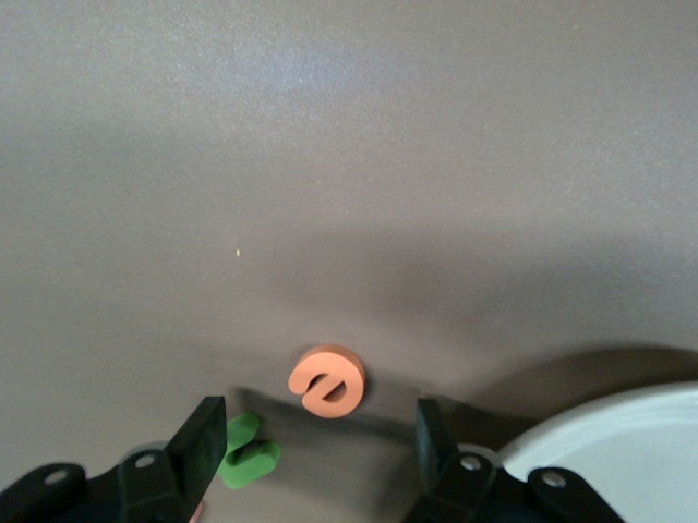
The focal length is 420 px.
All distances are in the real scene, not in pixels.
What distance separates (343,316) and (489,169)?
0.230 ft

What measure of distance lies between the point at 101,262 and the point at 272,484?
0.109 meters

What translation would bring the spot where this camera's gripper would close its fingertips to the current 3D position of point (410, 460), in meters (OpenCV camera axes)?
(0.033, 0.015, -0.004)

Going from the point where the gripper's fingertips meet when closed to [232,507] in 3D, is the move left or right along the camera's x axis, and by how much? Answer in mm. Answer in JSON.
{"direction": "left", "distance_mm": 38}

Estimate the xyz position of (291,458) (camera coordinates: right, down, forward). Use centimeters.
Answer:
(-2.4, 7.7, 16.5)

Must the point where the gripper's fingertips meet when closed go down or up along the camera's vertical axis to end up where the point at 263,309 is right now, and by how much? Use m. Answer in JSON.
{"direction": "up", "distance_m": 0.043}

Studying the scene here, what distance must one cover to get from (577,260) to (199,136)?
0.133 metres

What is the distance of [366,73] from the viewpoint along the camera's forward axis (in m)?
0.133

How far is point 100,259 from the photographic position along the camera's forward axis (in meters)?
0.156

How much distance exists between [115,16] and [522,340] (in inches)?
6.87

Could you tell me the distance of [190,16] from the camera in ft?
0.443

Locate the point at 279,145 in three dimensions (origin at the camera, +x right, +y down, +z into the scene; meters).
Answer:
(-0.024, -0.039, 0.140)

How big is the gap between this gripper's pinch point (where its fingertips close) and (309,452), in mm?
15

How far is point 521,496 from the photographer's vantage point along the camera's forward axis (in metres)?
0.104

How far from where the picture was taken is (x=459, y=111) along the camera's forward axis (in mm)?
133

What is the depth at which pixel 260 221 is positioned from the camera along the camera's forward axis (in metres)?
0.147

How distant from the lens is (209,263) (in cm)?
15.2

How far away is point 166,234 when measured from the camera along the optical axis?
15.1cm

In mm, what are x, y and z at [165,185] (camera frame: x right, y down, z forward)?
(-65, -27, 147)

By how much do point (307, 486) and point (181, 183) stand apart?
0.412 ft

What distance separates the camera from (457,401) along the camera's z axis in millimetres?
152

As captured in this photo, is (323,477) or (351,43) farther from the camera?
(323,477)

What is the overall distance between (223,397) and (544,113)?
5.69 inches

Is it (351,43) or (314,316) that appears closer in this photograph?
(351,43)
